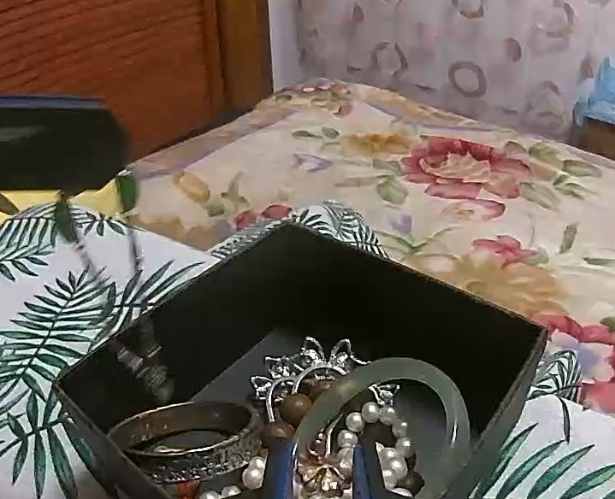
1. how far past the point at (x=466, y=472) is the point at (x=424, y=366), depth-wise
3.7 cm
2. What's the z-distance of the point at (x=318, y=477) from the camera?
16.3 cm
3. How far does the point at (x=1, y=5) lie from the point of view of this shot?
76.6 cm
